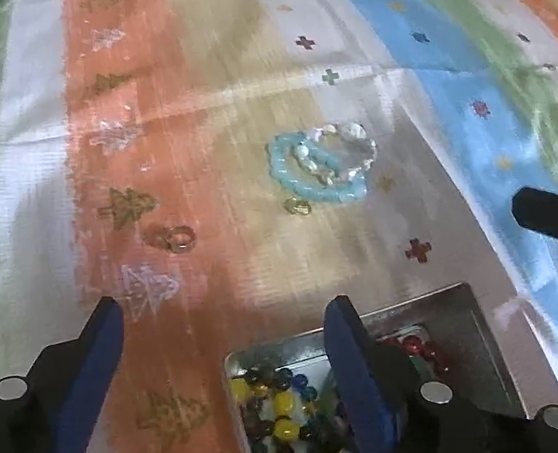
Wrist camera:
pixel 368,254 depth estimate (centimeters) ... 30.3
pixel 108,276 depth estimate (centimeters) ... 26.5
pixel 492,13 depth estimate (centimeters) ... 49.8
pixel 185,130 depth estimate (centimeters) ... 33.5
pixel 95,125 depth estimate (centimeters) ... 32.6
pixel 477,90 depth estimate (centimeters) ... 39.7
